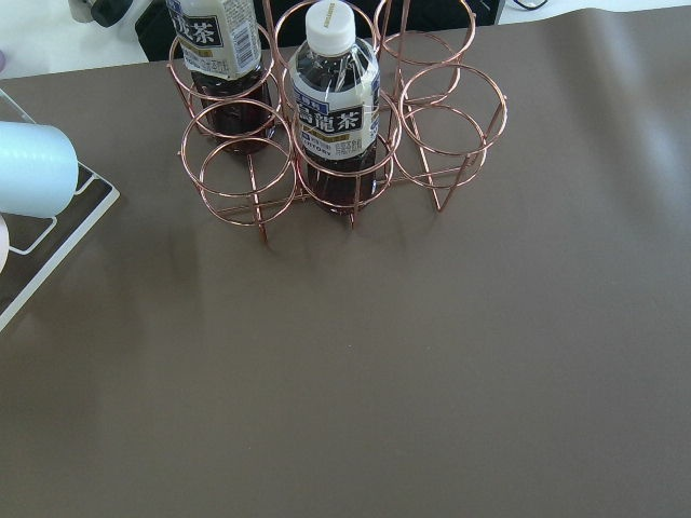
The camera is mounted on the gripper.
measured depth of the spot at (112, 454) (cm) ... 42.7
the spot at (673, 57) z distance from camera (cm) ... 56.6
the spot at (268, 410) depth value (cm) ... 44.1
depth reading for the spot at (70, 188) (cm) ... 40.1
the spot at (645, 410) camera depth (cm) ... 44.9
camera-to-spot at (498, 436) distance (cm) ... 43.9
